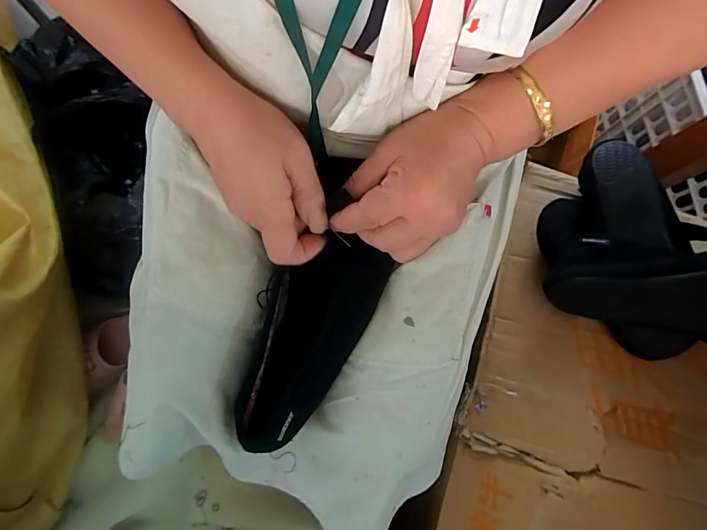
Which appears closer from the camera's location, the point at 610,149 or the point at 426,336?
the point at 426,336

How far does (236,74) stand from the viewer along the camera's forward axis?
284mm

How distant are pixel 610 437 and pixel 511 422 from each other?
0.105 m

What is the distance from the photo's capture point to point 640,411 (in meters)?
0.495

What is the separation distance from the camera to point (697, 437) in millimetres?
500

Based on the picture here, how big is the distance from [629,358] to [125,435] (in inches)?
21.61

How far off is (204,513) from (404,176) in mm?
700

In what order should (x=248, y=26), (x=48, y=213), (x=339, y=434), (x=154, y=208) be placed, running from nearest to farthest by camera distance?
(x=248, y=26) → (x=339, y=434) → (x=154, y=208) → (x=48, y=213)

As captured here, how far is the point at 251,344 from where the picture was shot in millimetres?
369

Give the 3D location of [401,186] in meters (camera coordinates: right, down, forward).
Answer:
(0.030, -0.051, 0.270)

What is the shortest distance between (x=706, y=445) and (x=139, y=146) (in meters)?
0.937

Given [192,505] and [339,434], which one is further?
[192,505]

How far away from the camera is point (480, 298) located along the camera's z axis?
15.04 inches

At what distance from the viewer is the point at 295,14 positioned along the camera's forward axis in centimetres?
20.9

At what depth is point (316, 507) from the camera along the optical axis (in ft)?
1.281

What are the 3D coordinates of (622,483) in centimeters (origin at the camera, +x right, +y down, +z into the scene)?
(29.6, 24.1, 47.4)

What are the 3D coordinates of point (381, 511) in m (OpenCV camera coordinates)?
(0.022, 0.202, 0.342)

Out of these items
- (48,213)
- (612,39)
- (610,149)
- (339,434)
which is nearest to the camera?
(612,39)

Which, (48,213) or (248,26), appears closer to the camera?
(248,26)

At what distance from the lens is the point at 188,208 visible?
0.360 m

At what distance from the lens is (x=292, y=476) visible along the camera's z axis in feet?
1.333

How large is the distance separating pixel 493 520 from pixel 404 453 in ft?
0.742

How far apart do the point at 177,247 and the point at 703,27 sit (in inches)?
15.22
